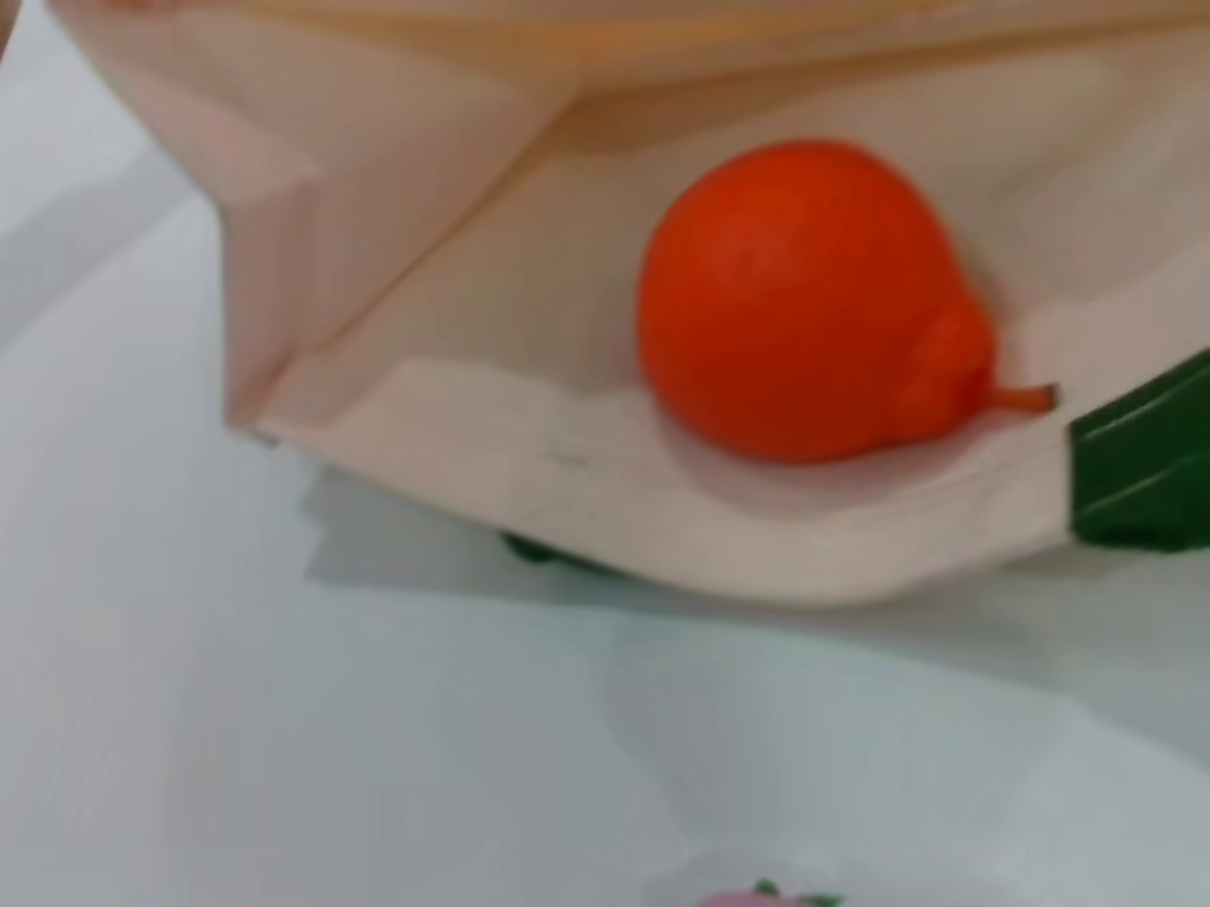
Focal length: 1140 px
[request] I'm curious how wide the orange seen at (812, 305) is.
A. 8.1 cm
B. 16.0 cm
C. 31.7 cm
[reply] A.
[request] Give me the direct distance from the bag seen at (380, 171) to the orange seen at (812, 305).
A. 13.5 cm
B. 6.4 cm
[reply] A.
